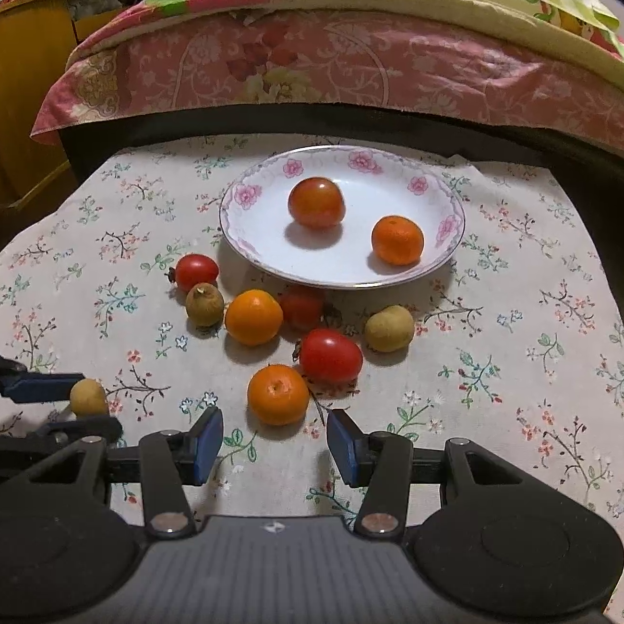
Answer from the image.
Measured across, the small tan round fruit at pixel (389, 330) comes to 29 mm.
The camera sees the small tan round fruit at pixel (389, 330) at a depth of 192 mm.
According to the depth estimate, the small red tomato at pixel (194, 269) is 233 mm from the camera.
